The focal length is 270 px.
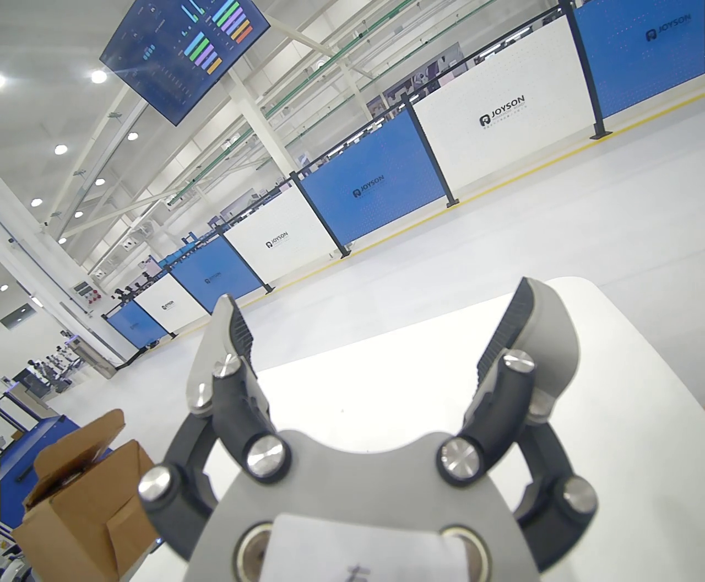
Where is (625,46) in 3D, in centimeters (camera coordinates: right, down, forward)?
(224.0, -193.5, 198.4)

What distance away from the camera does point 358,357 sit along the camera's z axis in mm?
609

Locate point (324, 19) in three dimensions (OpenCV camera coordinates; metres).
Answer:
(-0.662, -4.706, 4.628)

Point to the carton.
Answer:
(81, 495)

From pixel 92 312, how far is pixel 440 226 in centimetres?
659.9

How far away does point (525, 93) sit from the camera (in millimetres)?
2351

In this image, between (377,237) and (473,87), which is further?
(377,237)

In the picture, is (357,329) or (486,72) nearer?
(357,329)

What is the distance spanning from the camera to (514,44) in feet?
7.138

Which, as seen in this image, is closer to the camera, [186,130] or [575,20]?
[575,20]

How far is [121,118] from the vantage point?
389.9 centimetres

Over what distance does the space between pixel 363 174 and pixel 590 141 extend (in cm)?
225.7

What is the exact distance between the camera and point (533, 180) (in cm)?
250.2

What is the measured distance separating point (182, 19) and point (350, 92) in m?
3.492

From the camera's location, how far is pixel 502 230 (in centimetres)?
205.6

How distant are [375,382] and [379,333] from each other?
130.1cm

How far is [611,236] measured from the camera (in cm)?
141.3

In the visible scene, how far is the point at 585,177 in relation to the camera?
2.031 metres
